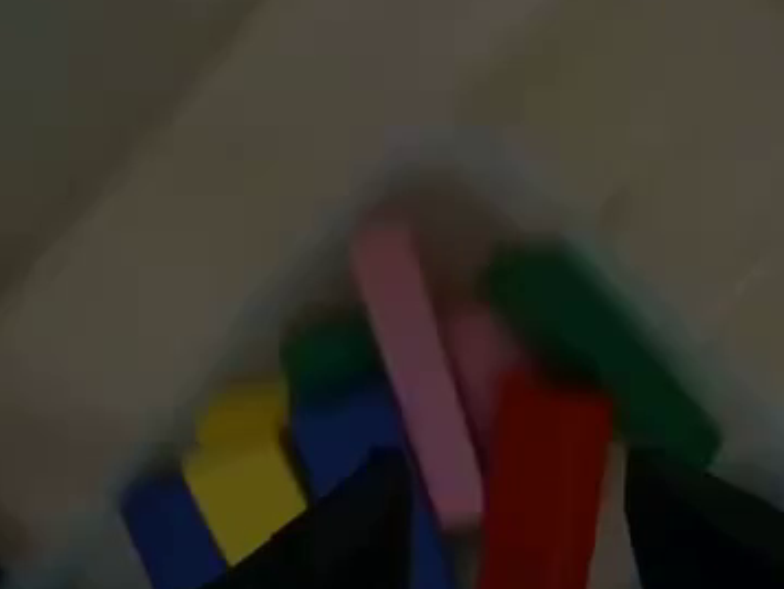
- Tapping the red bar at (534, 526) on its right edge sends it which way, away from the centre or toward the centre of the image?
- toward the centre
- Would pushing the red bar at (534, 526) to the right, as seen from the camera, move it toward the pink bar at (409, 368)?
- no
